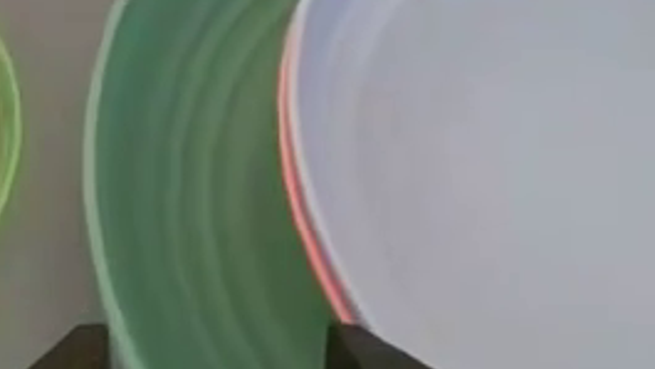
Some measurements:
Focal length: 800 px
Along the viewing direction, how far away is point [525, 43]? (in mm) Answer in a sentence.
The range from the camera to point [525, 43] is 225 mm.
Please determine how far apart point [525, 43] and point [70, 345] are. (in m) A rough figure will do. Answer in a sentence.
A straight line from point [525, 43] to point [70, 345] would be 0.17 m long.
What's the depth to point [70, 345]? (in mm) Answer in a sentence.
Seen from the camera, point [70, 345] lies at a depth of 91 mm.
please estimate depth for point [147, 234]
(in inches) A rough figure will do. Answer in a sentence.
Looking through the camera, point [147, 234] is about 7 in away.
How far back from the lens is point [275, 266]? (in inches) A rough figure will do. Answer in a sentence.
The camera is separated from point [275, 266] by 8 in.
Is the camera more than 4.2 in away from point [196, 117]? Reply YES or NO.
YES.
